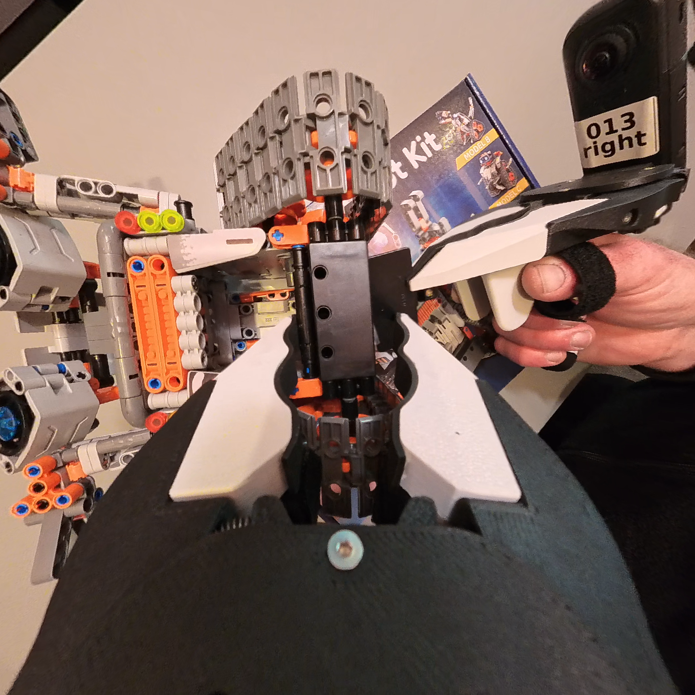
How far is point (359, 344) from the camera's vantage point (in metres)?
0.118

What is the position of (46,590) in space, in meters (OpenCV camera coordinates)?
(-0.268, 0.216, 0.259)

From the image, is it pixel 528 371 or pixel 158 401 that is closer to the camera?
pixel 158 401

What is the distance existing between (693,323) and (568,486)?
0.202 meters

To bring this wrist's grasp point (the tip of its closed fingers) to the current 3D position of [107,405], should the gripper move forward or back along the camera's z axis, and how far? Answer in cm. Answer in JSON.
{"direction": "forward", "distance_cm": 10.6}

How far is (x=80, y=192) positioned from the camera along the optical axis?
0.116 metres

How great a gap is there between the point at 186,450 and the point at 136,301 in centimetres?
8.1

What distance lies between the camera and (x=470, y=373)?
9.5cm

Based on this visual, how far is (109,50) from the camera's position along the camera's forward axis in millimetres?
238

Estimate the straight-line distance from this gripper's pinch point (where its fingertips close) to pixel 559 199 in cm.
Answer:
14.4

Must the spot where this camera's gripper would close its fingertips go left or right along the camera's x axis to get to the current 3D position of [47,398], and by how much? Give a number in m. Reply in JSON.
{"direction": "left", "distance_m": 0.118}

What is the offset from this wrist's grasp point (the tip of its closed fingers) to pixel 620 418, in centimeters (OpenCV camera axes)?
(26.6, 8.5, 13.3)

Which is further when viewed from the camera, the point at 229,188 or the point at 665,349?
the point at 665,349

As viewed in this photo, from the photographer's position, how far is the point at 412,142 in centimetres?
22.9

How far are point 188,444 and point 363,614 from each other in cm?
5.3

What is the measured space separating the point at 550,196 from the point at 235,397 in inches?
8.09

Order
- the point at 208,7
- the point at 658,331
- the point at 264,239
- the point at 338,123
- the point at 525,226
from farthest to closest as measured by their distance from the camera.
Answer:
the point at 208,7 > the point at 658,331 > the point at 525,226 > the point at 264,239 > the point at 338,123

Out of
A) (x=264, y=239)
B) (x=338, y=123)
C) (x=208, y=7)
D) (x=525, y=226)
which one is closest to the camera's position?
(x=338, y=123)

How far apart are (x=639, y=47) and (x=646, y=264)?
0.103 meters

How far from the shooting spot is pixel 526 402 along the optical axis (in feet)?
1.085

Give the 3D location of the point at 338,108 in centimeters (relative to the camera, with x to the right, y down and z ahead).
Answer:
(-0.3, -7.6, 9.3)

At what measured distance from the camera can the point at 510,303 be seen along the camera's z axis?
6.34 inches

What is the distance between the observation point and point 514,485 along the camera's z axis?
0.206 feet

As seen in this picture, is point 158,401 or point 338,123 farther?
point 158,401

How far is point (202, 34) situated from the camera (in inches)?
9.77

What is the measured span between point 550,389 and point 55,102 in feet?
1.762

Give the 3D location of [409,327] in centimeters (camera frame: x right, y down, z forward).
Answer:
(2.5, -0.8, 11.9)
